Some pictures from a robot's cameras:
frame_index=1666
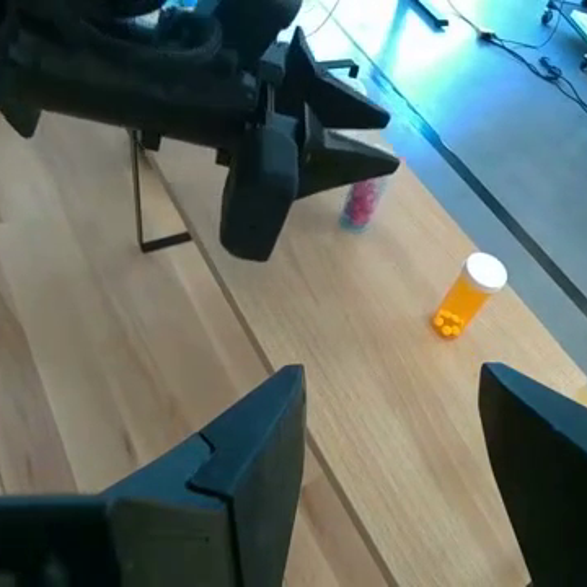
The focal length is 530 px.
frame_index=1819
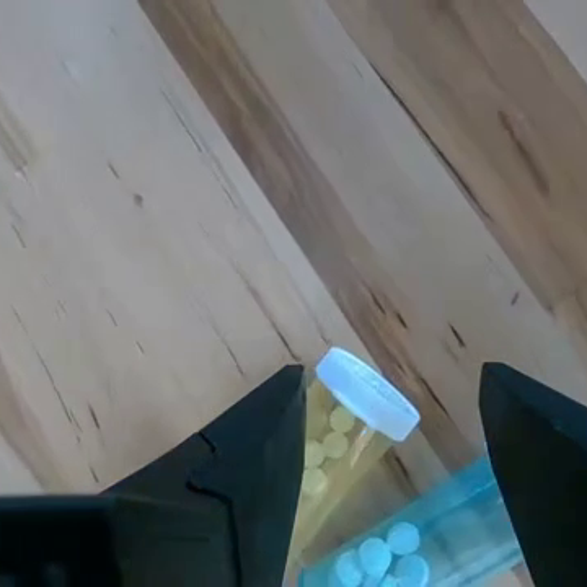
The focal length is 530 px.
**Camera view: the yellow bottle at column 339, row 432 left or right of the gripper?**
Left

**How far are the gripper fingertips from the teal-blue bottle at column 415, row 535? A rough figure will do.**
48 mm

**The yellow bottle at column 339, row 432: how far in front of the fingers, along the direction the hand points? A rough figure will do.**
22 mm

